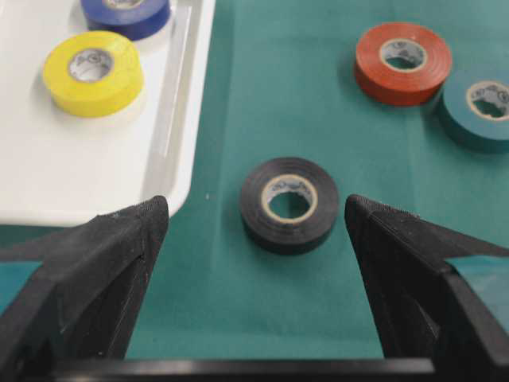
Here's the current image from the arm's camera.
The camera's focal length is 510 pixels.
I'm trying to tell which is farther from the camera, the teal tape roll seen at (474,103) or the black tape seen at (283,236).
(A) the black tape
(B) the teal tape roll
(B) the teal tape roll

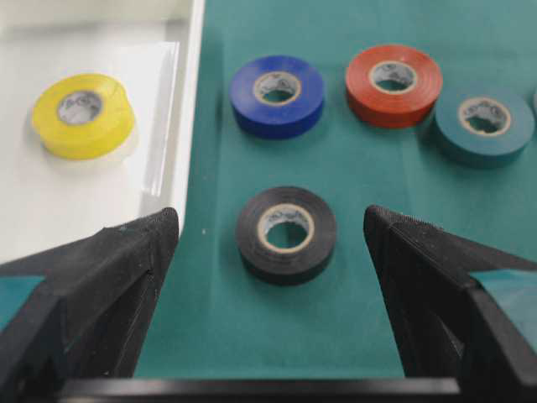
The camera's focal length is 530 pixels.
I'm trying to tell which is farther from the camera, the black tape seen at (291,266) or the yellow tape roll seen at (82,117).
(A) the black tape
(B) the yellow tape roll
(B) the yellow tape roll

